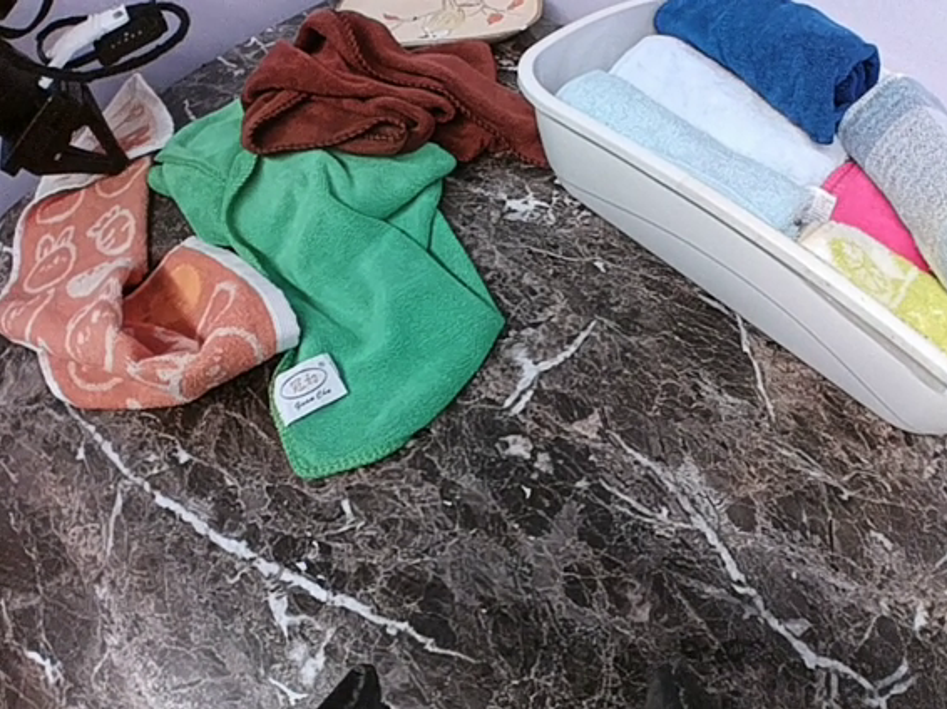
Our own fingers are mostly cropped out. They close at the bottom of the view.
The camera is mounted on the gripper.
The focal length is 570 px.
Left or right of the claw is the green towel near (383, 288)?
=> left
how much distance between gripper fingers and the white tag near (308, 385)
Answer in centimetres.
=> roughly 20.8cm
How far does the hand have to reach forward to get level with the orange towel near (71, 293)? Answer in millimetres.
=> roughly 197mm
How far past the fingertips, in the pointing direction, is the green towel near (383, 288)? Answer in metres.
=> roughly 0.219m
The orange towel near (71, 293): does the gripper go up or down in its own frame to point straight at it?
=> up
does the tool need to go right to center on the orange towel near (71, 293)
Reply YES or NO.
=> NO
